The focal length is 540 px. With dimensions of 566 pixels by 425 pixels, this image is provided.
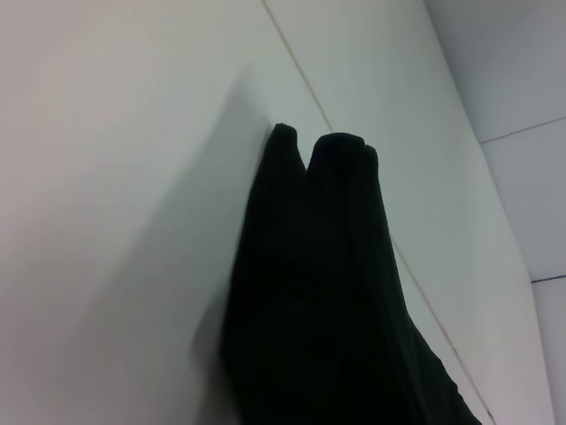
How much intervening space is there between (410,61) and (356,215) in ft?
1.562

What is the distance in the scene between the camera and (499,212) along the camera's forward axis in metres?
1.010

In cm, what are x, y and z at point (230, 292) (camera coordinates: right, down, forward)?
(-1.8, 3.0, 20.9)

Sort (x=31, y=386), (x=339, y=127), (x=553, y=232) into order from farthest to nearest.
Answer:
(x=553, y=232), (x=339, y=127), (x=31, y=386)

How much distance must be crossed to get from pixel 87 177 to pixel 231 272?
0.073m

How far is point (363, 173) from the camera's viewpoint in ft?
0.722

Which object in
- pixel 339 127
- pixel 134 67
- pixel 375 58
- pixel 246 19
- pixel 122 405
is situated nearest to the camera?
pixel 122 405

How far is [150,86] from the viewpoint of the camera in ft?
0.648

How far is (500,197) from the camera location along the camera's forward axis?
3.475 feet

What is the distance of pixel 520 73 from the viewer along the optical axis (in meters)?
0.883

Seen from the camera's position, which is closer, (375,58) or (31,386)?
(31,386)

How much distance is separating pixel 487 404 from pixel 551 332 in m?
0.668

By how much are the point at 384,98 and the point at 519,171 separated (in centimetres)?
63.7

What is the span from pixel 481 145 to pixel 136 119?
912mm

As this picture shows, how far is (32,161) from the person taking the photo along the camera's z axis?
0.145m

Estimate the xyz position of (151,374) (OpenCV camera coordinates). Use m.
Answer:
(-0.038, 0.048, 0.164)

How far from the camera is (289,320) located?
0.663 ft

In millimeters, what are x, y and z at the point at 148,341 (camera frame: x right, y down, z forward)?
(-39, 38, 166)

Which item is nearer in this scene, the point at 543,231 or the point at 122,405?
the point at 122,405

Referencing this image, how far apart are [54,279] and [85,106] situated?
0.056 m

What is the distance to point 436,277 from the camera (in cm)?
49.1

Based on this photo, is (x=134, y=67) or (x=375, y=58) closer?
(x=134, y=67)

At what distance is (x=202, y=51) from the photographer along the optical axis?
235 millimetres
